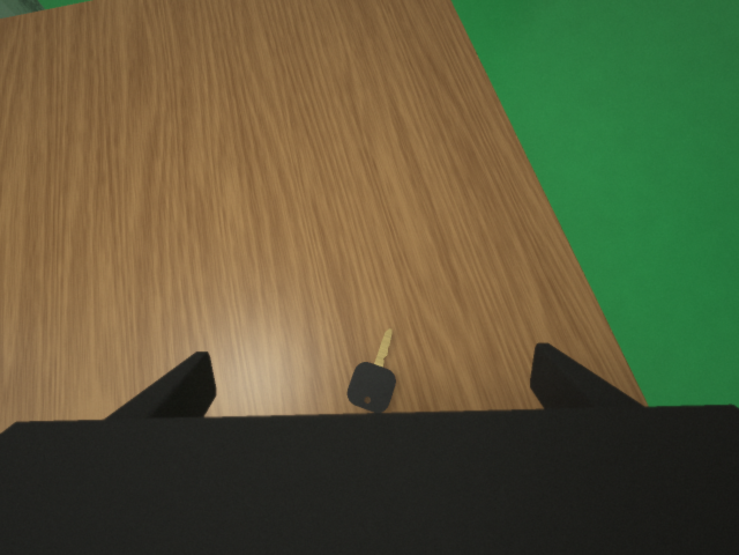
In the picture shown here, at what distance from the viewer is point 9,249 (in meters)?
0.266

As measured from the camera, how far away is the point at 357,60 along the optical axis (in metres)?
0.318

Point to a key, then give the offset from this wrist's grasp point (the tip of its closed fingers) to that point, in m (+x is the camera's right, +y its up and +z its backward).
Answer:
[373, 382], offset (0.001, -0.035, -0.108)

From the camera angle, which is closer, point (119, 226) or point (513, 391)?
point (513, 391)

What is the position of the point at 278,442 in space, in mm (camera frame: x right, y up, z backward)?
(-15, -27, -60)

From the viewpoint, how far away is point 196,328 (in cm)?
24.5

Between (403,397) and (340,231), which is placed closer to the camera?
(403,397)

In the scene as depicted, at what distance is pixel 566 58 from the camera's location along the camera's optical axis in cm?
129.5

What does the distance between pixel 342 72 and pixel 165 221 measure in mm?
192

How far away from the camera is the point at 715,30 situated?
1.324 meters

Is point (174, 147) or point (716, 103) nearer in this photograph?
point (174, 147)

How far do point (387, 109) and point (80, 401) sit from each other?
0.998ft

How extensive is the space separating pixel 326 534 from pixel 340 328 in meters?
0.198

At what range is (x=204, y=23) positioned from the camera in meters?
0.336

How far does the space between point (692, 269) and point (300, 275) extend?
1.246 m

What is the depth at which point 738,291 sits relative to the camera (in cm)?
101.3

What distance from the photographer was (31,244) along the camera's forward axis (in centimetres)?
26.7

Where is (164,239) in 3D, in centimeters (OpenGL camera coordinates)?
(-15.1, 2.8, -26.6)
